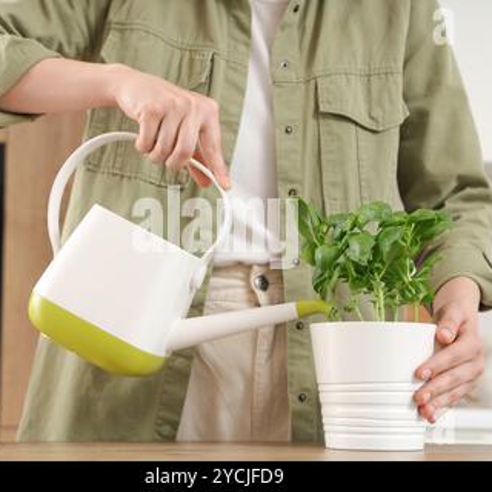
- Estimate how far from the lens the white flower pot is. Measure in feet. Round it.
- The white flower pot sits about 5 feet away.
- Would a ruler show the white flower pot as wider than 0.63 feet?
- No.
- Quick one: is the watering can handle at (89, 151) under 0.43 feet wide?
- No.
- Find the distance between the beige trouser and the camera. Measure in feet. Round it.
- Estimated at 6 feet.
